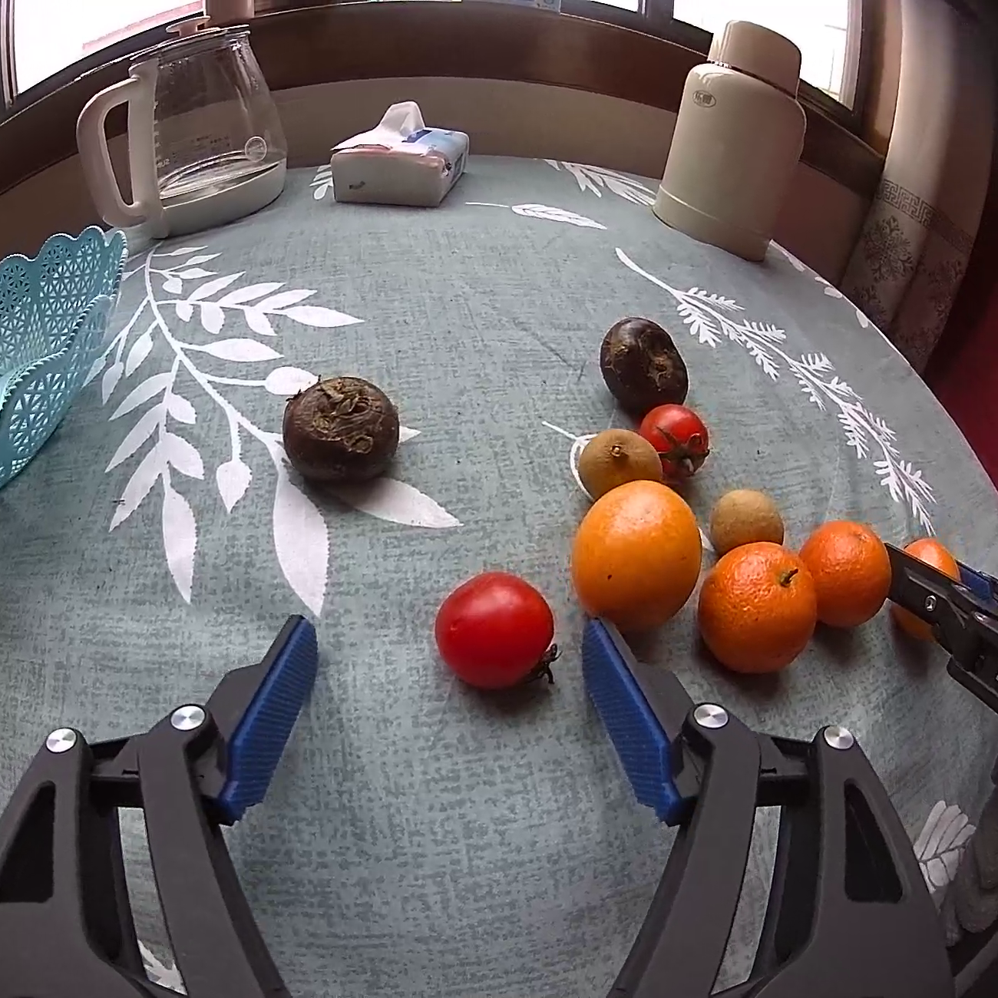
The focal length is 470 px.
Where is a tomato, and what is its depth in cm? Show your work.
Location: (495, 625)
Endpoints: (435, 635), (553, 625)
Apparent size = √((553 - 435)² + (635 - 625)²) = 118 px
Actual size ≈ 2.9 cm
Depth = focal length · actual size / apparent size = 470 · 2.9 / 118 = 11.6 cm
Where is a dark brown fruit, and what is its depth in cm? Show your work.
Location: (342, 427)
Endpoints: (282, 429), (398, 429)
Apparent size = 398 - 282 = 116 px
Actual size ≈ 3.9 cm
Depth = focal length · actual size / apparent size = 470 · 3.9 / 116 = 15.8 cm
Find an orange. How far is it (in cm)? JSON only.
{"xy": [636, 556], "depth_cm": 11.0}
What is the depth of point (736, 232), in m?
0.317
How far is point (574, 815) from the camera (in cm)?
9.4
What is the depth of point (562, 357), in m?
0.205
